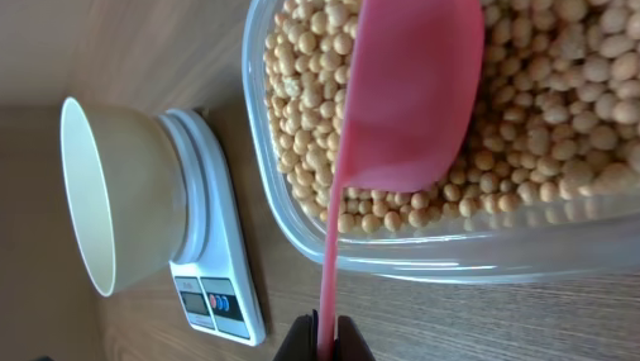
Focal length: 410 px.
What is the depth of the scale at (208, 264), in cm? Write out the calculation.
Actual span ~ 21.5 cm
Edges: (173, 109), (226, 339)
Apparent span = sqrt((226 - 173)**2 + (339 - 109)**2) = 236 px
Depth = focal length * actual span / apparent span = 410 * 21.5 / 236 = 37.4 cm
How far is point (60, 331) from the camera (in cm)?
96.8
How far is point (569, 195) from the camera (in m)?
0.11
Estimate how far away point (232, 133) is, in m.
0.34
